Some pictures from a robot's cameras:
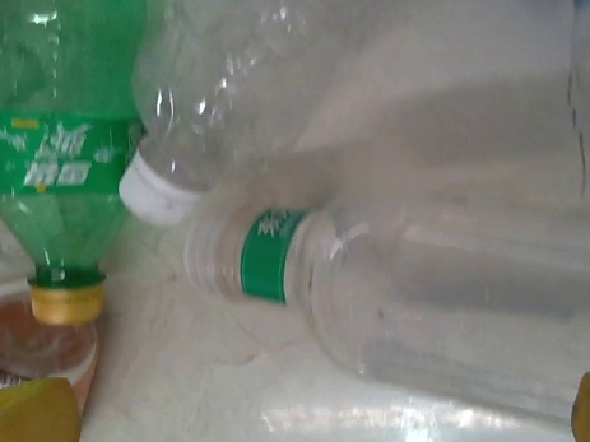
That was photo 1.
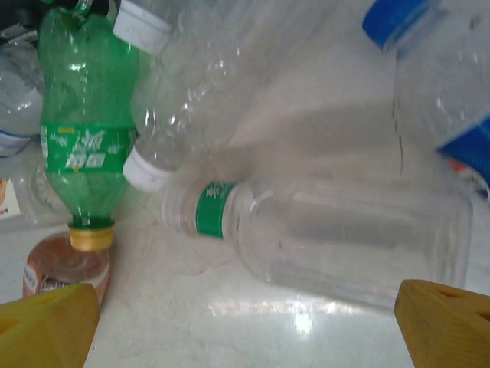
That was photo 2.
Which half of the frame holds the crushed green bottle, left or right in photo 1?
left
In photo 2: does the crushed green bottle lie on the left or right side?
left
